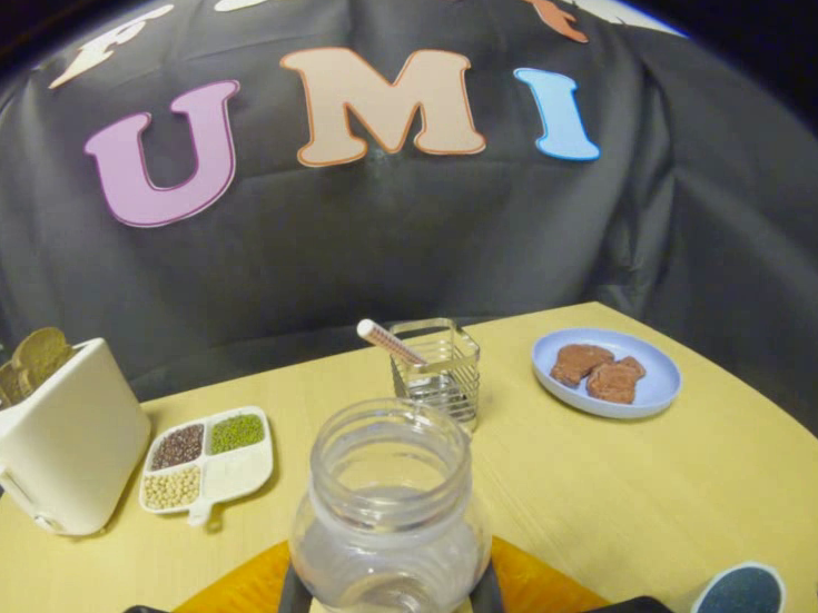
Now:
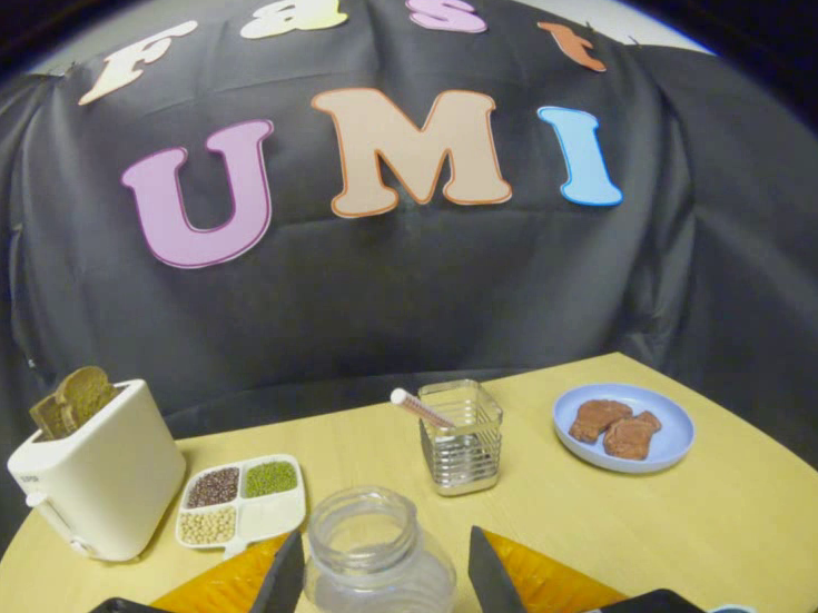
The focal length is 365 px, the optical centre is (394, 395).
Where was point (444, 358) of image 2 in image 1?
[415, 307]
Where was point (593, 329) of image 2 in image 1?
[570, 279]
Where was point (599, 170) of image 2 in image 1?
[576, 128]
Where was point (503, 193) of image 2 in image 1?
[476, 144]
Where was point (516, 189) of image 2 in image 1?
[490, 141]
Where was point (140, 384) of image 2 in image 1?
[99, 342]
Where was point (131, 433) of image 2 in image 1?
[90, 393]
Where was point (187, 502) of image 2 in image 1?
[151, 464]
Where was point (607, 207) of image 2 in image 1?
[583, 162]
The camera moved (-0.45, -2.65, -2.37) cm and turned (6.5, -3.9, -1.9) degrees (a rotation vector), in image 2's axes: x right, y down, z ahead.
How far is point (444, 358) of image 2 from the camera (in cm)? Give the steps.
In image 1: (415, 307)
Lens distortion: too large to triangulate
Estimated depth: about 71.7 cm
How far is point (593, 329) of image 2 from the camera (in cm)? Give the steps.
In image 1: (570, 279)
Lens distortion: too large to triangulate
Estimated depth: about 77.1 cm
